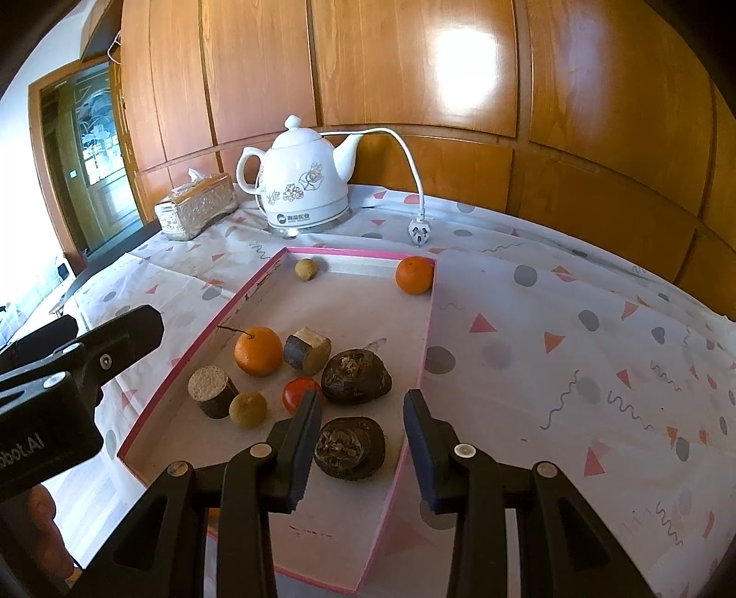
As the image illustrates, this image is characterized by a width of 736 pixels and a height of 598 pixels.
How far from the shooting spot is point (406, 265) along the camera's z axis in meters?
0.28

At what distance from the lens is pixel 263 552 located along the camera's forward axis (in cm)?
4.2

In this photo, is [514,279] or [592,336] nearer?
[592,336]

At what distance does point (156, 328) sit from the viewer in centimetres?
9.4

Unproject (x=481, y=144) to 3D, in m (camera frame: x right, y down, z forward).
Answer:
(0.194, -0.286, 0.363)

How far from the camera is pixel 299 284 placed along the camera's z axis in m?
0.32

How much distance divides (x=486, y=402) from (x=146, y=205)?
159.1cm

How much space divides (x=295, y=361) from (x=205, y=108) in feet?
2.66

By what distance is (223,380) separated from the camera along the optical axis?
0.621ft

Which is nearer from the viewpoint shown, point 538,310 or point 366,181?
point 538,310

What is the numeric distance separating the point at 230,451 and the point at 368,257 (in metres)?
0.24

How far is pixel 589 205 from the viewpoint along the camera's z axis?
320 millimetres

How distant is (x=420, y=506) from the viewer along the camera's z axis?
14.3 centimetres

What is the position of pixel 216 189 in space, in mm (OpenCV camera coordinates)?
(-320, -290, 517)

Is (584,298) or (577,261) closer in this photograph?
(584,298)

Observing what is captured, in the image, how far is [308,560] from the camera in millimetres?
117

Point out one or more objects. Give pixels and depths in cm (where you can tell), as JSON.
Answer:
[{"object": "yellowish fruit", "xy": [248, 409], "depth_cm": 17.6}, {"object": "red tomato", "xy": [299, 393]}]

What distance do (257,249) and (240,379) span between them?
0.779 feet
